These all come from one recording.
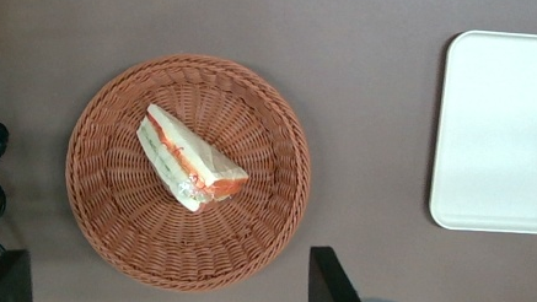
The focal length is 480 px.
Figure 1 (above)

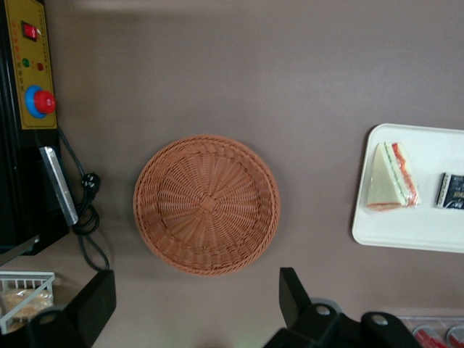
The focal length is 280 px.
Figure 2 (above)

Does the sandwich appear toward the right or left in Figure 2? right
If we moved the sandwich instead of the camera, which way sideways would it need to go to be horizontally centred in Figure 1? right
